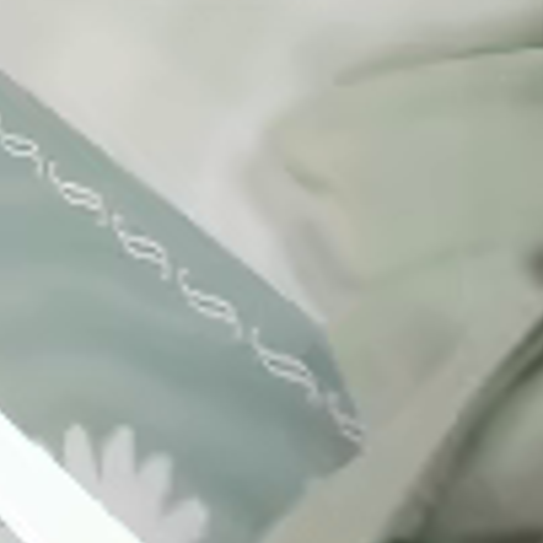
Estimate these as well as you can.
The distance between the lens and pixel (185, 88) is 416 mm.
Looking through the camera, pixel (2, 169) is about 467 mm away.
Measured in 3D, the distance from pixel (266, 443) to pixel (2, 169) is 153 mm.
